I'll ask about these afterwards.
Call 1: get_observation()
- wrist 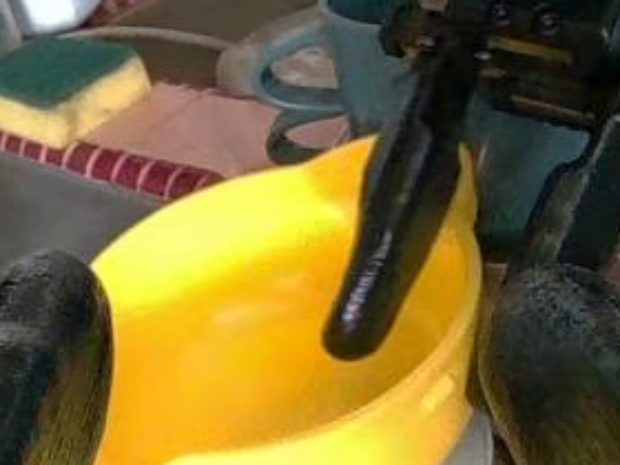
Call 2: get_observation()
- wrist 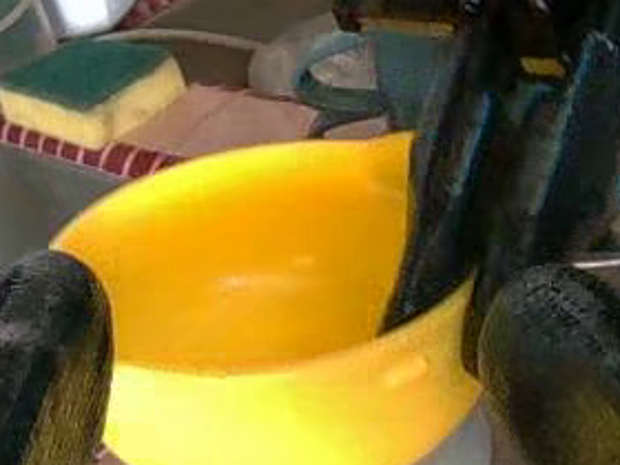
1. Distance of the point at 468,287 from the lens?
Estimated at 18.7 centimetres.
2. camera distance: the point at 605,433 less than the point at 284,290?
Yep
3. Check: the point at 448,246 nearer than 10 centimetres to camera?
Nope
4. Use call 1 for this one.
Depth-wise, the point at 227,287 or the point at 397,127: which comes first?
It's the point at 397,127.
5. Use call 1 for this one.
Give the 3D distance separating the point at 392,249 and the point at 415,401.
About 3.6 centimetres, straight-line.
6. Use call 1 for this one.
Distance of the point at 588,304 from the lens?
About 9.2 centimetres from the camera.
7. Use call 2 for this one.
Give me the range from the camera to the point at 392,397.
17.9 centimetres or so.
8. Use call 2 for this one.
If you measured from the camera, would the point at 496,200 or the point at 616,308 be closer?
The point at 616,308 sits closer.
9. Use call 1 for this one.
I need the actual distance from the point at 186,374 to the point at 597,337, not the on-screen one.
Estimated: 18.5 centimetres.
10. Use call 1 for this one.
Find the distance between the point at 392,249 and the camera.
Somewhere near 20.6 centimetres.
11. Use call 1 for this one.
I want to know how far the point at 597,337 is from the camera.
8.6 centimetres, roughly.
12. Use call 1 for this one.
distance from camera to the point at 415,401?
About 18.9 centimetres.
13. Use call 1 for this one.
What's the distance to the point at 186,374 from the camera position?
Somewhere near 25.7 centimetres.
